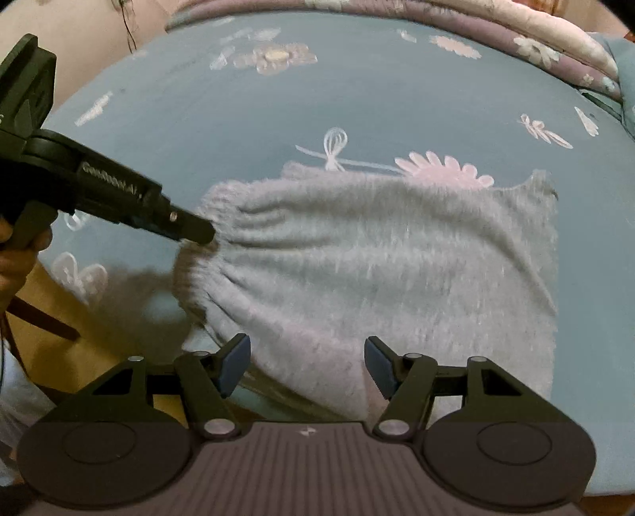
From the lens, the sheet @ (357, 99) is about 39.0 cm away.
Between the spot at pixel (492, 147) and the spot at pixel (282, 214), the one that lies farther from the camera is the spot at pixel (492, 147).
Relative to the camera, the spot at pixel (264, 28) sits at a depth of 62.4 cm.
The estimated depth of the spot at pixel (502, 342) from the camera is 19.0 cm.
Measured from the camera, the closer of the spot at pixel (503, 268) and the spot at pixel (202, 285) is the spot at pixel (202, 285).
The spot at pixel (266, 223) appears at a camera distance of 19.5 cm.
